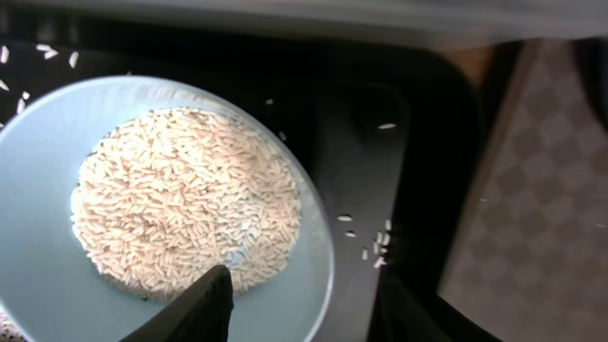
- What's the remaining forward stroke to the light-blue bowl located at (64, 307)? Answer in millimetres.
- Around 16 mm forward.
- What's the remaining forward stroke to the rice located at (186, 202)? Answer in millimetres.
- Around 44 mm forward.
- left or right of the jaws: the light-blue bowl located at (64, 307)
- Hmm, left.
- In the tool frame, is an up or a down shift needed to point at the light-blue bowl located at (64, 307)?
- Shift down.
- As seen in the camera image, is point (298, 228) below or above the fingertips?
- In the camera image, point (298, 228) is above the fingertips.
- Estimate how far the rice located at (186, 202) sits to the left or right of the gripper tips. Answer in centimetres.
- I'd say 5.1 cm left.
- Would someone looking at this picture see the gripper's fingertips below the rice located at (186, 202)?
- Yes.
